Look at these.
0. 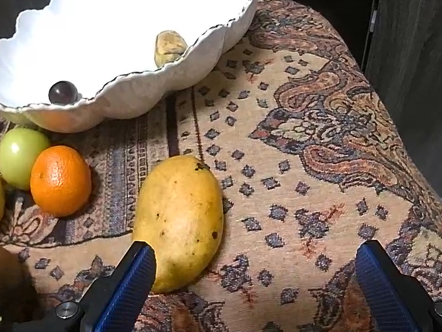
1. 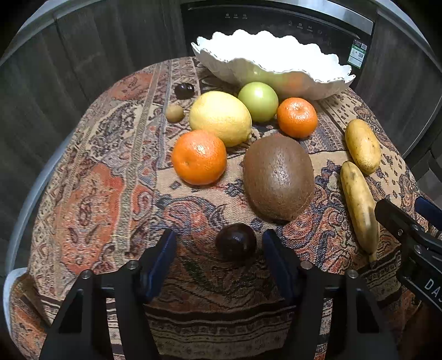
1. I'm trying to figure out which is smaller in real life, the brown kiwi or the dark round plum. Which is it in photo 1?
dark round plum
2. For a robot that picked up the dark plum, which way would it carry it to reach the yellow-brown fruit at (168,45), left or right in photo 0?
right
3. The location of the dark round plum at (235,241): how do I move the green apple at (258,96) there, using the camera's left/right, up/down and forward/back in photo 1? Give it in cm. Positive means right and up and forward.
(-3.3, -13.2, -5.6)
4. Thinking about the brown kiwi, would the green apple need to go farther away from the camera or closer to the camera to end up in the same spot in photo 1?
closer
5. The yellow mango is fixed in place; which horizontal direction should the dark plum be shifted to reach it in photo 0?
right
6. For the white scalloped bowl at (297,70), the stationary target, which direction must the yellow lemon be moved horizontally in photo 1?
right
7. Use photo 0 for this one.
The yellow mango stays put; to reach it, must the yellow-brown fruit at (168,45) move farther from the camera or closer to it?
closer
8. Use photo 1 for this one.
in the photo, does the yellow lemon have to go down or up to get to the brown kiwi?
down
